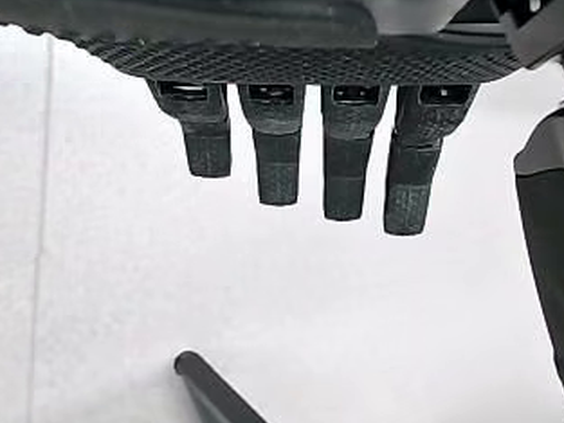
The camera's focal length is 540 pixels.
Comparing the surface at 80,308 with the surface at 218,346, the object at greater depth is the surface at 218,346.
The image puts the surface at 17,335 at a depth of 52 cm.
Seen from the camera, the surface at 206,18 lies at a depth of 6 cm.
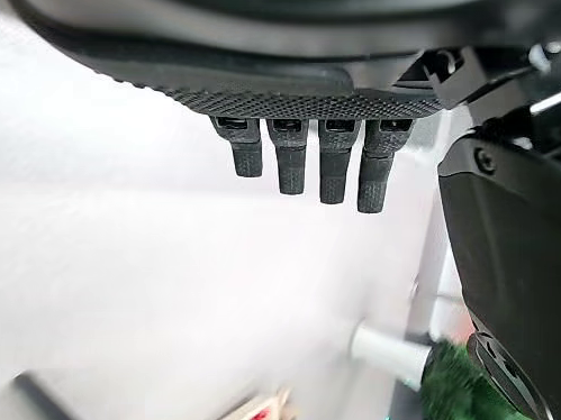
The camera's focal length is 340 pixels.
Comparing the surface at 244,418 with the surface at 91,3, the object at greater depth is the surface at 244,418.
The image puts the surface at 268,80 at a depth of 6 cm.
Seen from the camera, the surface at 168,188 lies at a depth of 82 cm.
